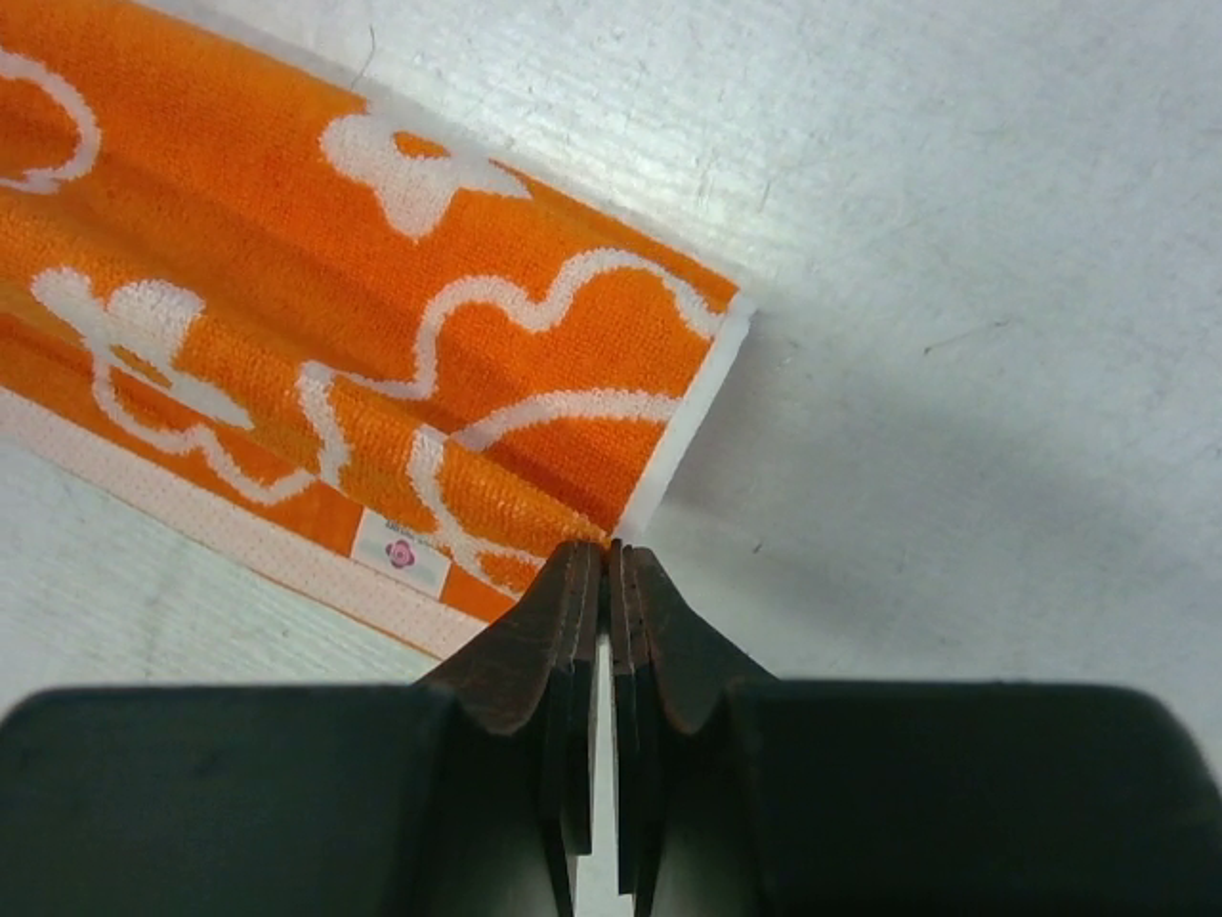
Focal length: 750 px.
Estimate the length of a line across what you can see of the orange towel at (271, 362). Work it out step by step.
True span ≈ 14.8 cm
Endpoints: (182, 532), (406, 108)
Apparent span = sqrt((406 - 182)^2 + (532 - 108)^2) = 480 px
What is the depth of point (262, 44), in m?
0.21
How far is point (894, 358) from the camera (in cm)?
19.5
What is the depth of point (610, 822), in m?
0.23
